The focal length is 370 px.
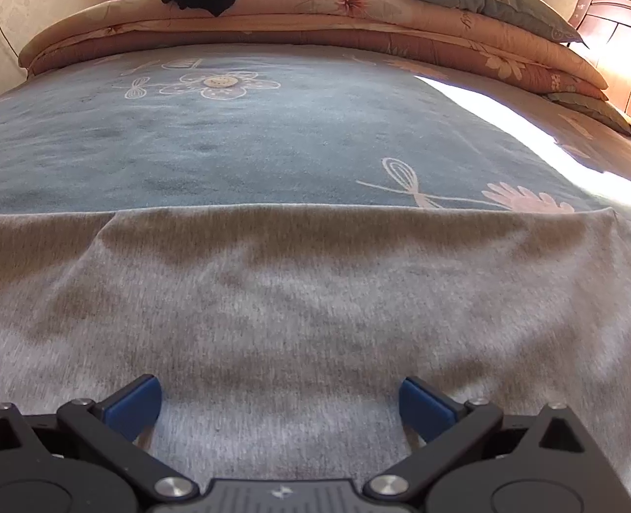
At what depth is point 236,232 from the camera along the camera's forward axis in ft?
0.680

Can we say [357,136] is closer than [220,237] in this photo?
No

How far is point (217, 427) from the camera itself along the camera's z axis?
5.06 inches

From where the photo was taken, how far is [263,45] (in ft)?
2.777

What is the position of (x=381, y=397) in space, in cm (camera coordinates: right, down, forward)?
(2.9, 5.9, 14.5)

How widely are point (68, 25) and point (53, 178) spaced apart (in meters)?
0.967

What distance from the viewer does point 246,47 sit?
0.782 m

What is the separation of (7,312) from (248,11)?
0.954 m

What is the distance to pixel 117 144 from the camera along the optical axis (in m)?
0.322

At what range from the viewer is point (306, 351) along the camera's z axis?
159 millimetres

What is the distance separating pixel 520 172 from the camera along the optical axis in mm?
369

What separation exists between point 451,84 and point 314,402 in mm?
736

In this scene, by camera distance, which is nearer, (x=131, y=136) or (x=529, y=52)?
(x=131, y=136)

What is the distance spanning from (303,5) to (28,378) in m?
1.008

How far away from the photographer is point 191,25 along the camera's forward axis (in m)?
0.812

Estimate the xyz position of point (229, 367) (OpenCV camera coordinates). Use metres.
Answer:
(-0.037, 0.047, 0.149)

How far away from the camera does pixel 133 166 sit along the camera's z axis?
0.282 m

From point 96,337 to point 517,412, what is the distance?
20.7cm

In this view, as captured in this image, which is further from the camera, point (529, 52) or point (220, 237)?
point (529, 52)

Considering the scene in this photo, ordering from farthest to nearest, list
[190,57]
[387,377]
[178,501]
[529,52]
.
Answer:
[529,52] → [190,57] → [387,377] → [178,501]

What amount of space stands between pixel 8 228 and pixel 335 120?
0.335 meters

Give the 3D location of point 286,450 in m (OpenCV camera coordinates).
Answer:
(-0.010, 0.073, 0.124)

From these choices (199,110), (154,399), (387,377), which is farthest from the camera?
(199,110)
